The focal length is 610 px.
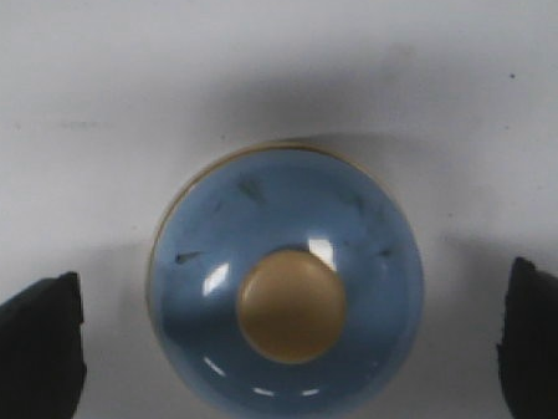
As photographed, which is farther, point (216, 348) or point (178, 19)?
point (178, 19)

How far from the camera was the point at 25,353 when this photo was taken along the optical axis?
0.088 metres

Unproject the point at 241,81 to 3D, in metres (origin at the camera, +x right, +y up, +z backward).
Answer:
(-0.009, 0.032, -0.153)

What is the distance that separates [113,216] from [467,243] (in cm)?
9.0

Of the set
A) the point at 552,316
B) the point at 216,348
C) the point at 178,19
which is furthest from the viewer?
the point at 178,19

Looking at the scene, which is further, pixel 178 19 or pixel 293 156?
pixel 178 19

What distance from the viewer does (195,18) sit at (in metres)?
0.152

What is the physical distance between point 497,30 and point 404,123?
3.4cm

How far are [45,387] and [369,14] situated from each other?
113 mm

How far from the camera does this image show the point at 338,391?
12.0 cm

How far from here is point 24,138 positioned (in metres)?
0.151

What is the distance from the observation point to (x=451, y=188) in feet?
0.510

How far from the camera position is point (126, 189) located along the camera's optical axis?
15.2cm

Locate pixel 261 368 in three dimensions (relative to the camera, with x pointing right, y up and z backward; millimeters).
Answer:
(-3, -30, -117)

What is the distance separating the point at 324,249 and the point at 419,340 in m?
0.056

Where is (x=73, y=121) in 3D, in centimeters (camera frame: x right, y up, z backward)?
(-5.1, 2.2, -15.2)

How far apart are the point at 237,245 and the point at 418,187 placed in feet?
0.194

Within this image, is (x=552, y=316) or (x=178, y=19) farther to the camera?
(x=178, y=19)

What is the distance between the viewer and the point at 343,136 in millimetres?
154

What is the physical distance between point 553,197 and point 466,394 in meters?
0.055

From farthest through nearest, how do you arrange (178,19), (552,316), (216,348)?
(178,19) > (216,348) > (552,316)

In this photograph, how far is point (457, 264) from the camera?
15.6 centimetres

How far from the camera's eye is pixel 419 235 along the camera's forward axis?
0.510 feet
